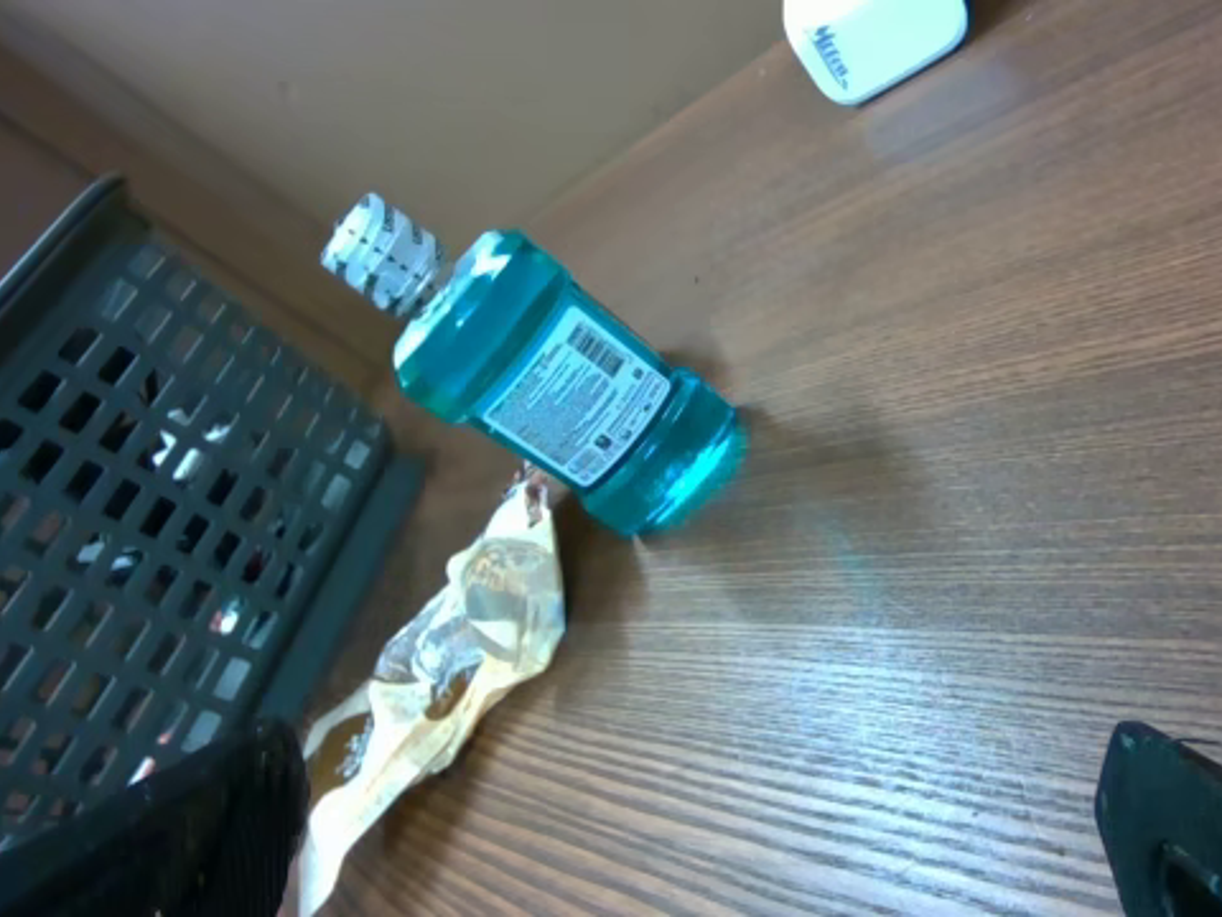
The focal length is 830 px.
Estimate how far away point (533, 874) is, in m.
0.304
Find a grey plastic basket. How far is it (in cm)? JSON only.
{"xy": [154, 492], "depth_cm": 51.5}
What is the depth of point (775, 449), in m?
0.342
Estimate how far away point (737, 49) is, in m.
0.655
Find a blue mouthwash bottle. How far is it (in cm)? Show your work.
Pixel: (520, 360)
Edges: (342, 219), (701, 500)
Apparent size = √((701 - 342)² + (500 - 219)²) = 456 px
True size ≈ 17.7 cm
Distance = focal length · true size / apparent size = 830 · 17.7 / 456 = 32.2 cm
